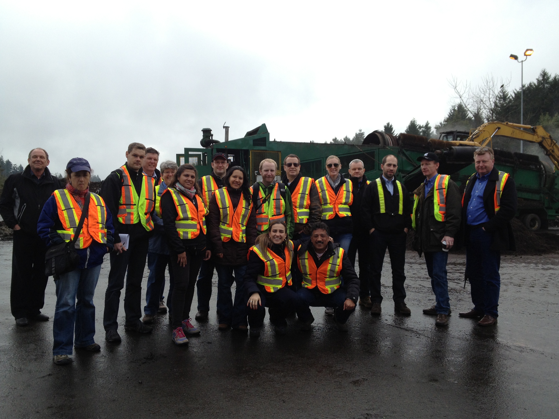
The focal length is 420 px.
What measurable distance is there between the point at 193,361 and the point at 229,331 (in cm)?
91

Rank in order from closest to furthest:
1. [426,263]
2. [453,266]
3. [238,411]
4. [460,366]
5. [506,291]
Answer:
[238,411] → [460,366] → [426,263] → [506,291] → [453,266]

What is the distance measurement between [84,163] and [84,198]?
0.33m

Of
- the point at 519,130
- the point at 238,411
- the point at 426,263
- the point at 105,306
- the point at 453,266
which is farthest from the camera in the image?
the point at 519,130

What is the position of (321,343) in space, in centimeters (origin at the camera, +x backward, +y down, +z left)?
(-430, 136, -43)

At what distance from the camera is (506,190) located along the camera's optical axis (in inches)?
193

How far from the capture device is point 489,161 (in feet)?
16.7

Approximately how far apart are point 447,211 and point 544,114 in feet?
136

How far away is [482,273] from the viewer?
523 cm

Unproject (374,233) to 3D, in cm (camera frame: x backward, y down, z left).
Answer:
(-550, 30, -122)

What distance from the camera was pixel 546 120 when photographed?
3605 centimetres

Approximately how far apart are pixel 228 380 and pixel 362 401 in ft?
3.47

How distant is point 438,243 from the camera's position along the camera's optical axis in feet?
17.0

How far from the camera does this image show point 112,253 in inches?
171

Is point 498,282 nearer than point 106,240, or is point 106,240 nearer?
point 106,240

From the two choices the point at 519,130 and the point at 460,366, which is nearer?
the point at 460,366

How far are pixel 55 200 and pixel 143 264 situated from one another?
3.93 ft

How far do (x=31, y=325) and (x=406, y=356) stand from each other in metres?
4.07

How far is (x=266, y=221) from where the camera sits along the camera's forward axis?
4992 millimetres

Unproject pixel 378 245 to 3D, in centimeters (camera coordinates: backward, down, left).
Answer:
(-546, 46, -127)

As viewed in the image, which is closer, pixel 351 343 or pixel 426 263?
pixel 351 343

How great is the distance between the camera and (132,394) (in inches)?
123

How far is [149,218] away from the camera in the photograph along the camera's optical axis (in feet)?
15.0
